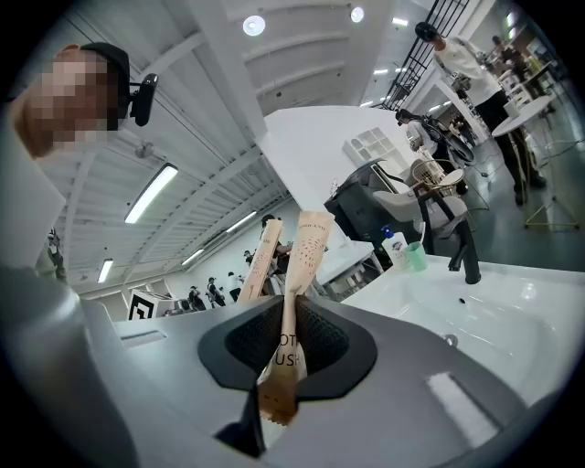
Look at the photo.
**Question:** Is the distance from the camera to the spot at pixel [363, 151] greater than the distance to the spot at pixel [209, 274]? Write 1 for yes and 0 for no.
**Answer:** 0

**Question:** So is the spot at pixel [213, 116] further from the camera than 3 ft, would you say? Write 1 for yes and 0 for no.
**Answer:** 1

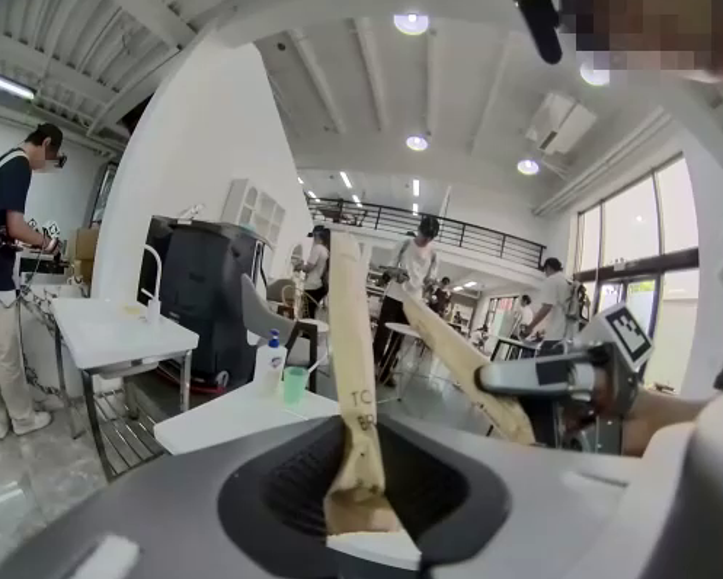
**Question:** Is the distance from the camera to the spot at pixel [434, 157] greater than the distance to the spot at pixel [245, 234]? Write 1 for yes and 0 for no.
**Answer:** 1

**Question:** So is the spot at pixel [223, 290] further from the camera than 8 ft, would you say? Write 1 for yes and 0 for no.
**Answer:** 0

